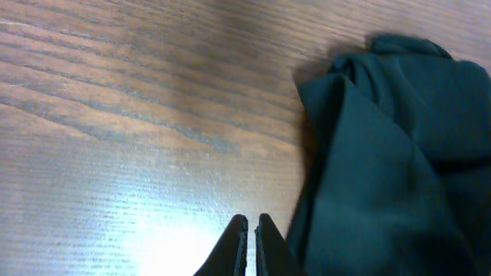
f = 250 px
In this image, the dark fabric at column 393, row 218 sits on the gripper's right.
The dark fabric at column 393, row 218 lies ahead of the gripper tips, along the gripper axis, by 9.6 centimeters.
